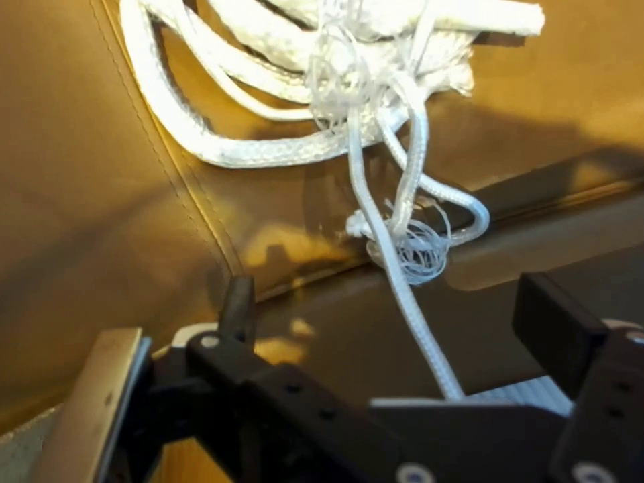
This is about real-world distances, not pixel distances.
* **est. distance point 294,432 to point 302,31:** 19.6 cm
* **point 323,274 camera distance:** 25.8 cm
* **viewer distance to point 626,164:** 24.2 cm
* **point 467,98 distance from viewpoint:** 24.4 cm
